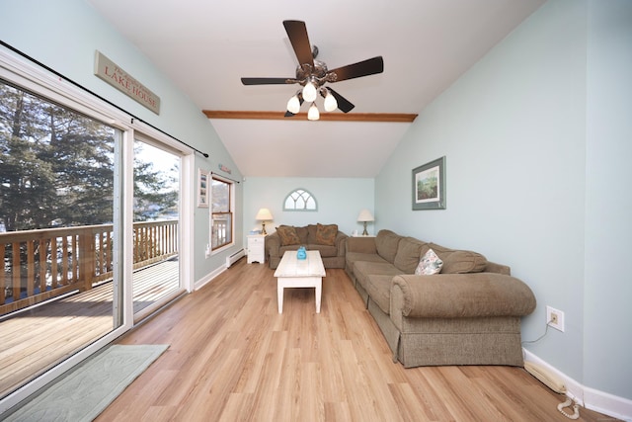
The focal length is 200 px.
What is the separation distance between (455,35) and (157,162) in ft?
10.7

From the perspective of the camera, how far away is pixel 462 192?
2145 millimetres

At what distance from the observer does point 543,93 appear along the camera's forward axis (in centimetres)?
140

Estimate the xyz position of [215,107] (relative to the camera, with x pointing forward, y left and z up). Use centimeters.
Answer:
(296, 148, 153)

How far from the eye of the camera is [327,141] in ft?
12.5

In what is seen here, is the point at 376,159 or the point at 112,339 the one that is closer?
the point at 112,339

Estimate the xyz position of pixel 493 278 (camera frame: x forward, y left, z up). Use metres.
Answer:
(1.43, -1.27, -0.48)

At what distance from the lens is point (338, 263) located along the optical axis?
4051 mm

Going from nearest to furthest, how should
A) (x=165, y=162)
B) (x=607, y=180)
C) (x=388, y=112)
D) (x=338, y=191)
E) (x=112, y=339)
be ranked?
(x=607, y=180), (x=112, y=339), (x=165, y=162), (x=388, y=112), (x=338, y=191)

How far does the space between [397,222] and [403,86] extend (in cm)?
218

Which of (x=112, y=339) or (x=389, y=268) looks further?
(x=389, y=268)

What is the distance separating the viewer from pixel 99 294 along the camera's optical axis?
1815mm

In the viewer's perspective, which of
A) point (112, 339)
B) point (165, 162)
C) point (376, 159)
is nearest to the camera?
point (112, 339)

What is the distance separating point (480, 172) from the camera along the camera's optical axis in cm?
192

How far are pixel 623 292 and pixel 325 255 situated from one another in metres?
3.38

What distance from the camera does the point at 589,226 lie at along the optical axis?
46.0 inches

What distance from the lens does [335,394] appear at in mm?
1216

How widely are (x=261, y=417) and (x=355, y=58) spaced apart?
2850 mm

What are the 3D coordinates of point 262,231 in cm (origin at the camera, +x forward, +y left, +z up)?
(483, 130, -50)

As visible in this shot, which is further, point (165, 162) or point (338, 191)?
point (338, 191)

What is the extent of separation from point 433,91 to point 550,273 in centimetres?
226

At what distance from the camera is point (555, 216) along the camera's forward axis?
4.33 ft

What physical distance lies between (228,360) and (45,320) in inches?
56.9
